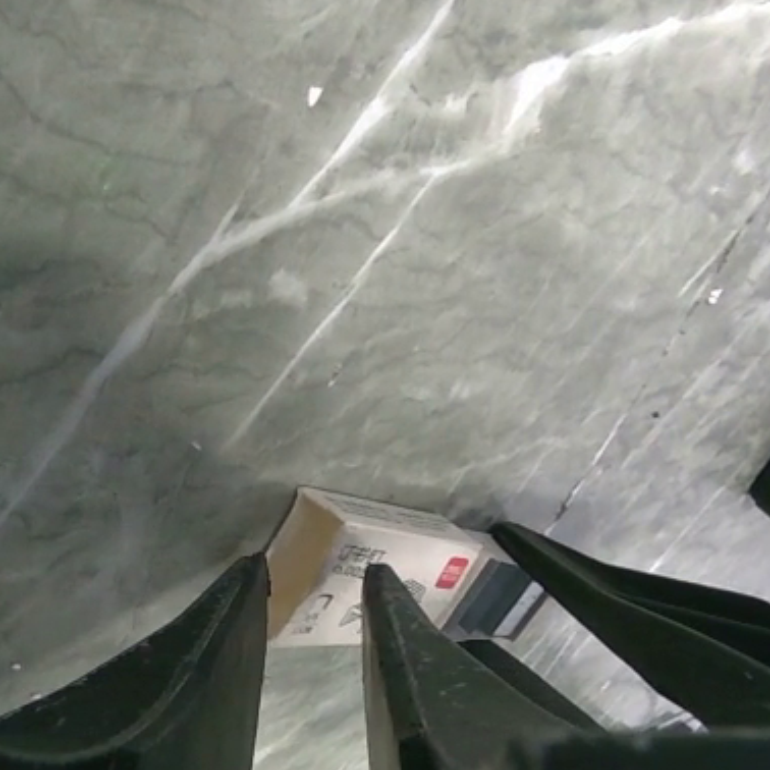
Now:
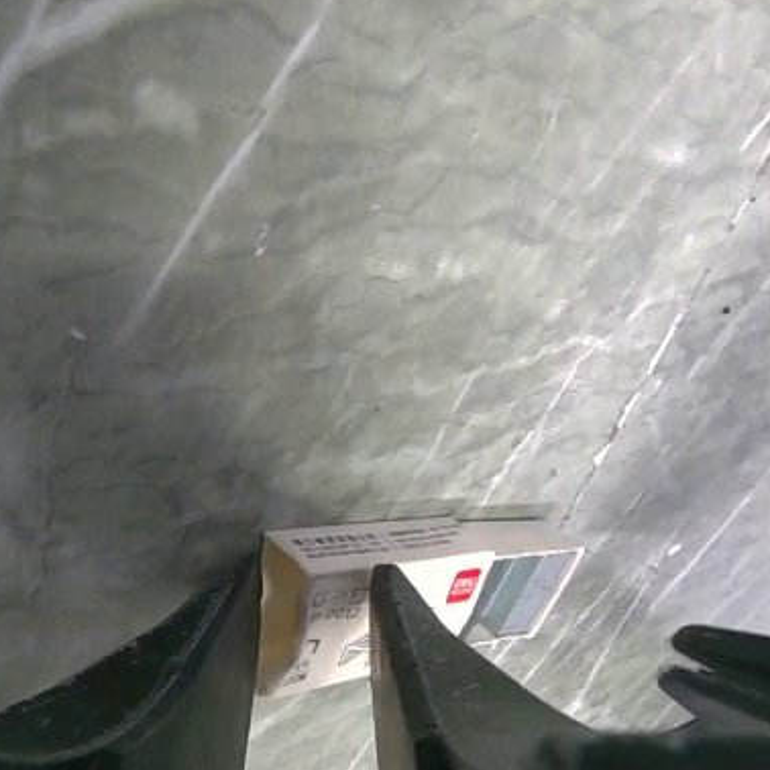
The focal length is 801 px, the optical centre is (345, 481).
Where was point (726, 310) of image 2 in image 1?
[655, 414]
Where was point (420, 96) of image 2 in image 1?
[458, 271]
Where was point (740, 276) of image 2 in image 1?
[668, 388]
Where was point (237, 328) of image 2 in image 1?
[305, 439]
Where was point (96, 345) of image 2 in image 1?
[208, 453]
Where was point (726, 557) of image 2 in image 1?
hidden
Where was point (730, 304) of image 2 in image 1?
[659, 410]
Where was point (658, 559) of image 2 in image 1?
hidden
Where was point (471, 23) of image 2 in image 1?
[500, 221]
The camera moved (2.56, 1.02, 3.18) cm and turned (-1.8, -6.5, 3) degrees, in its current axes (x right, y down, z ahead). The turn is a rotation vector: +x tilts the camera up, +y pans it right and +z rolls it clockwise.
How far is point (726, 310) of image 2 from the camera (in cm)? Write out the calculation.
In image 1: (655, 414)
Lens distortion: small
Corrected for the turn = (655, 414) rotated by (1.8, 6.5, -3) degrees = (761, 365)
Shift in y = 365 - 310 = 55 px
Pixels from centre = 365 - 481 = -116 px
Depth = (focal length · move down - pixels from centre · move ahead) / shift = (801 · 1.02 - (-116) · 3.18) / 55 = (817.02 - (-368.88)) / 55 = 1185.9 / 55 = 21.6 cm
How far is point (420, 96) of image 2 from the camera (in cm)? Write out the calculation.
In image 1: (458, 271)
Lens distortion: small
Corrected for the turn = (458, 271) rotated by (1.8, 6.5, -3) degrees = (542, 231)
Shift in y = 231 - 96 = 135 px
Pixels from centre = 231 - 481 = -250 px
Depth = (focal length · move down - pixels from centre · move ahead) / shift = (801 · 1.02 - (-250) · 3.18) / 135 = (817.02 - (-795)) / 135 = 1612.02 / 135 = 11.9 cm
